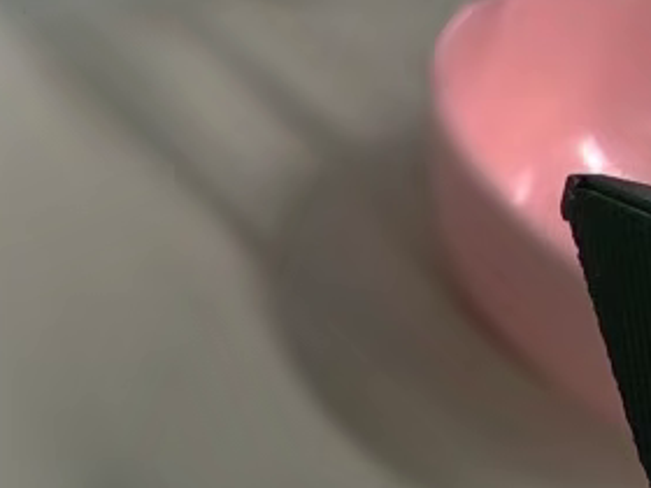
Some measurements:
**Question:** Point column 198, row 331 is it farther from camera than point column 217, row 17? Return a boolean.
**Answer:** False

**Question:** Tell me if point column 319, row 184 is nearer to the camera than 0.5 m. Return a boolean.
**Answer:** True

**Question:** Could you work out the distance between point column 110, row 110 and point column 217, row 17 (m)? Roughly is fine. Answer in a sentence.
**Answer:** That's roughly 0.07 m.

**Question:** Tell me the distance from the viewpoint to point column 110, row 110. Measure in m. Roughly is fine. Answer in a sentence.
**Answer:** It's about 0.27 m away.

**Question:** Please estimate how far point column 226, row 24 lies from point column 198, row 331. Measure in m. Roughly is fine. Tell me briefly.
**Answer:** Approximately 0.14 m.

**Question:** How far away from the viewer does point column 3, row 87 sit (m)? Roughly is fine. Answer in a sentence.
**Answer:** I'd estimate 0.27 m.

